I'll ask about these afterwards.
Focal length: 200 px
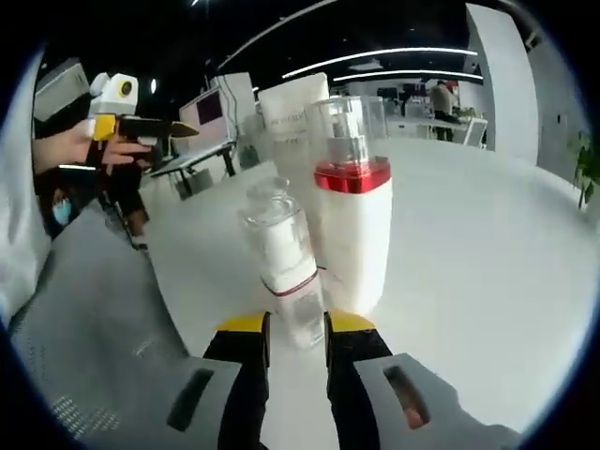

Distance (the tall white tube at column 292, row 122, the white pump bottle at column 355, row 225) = 8.0 cm
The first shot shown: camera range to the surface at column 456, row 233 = 21.3 cm
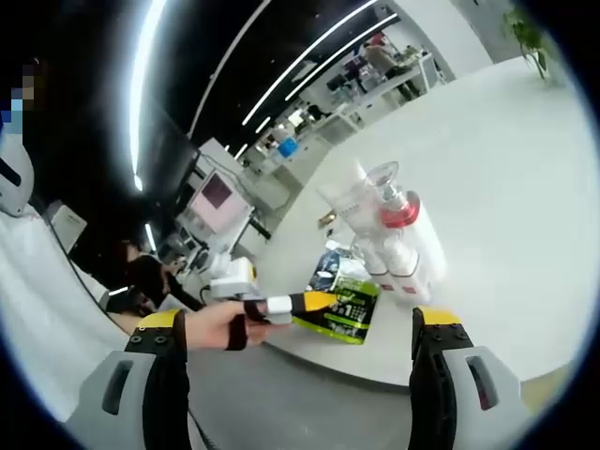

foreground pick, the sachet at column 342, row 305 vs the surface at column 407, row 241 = The surface at column 407, row 241
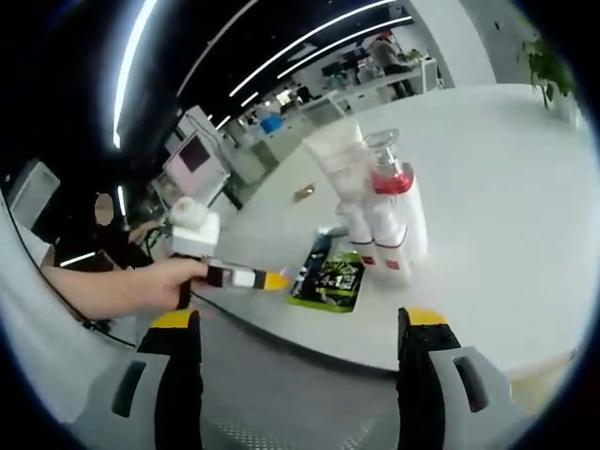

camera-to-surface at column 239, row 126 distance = 496.1 cm
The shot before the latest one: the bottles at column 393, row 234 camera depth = 16.5 cm
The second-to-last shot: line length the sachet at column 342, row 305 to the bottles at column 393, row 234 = 15.3 cm
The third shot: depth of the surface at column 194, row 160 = 74.9 cm
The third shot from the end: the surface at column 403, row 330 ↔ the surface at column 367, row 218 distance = 11.0 cm
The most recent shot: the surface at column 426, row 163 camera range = 34.9 cm
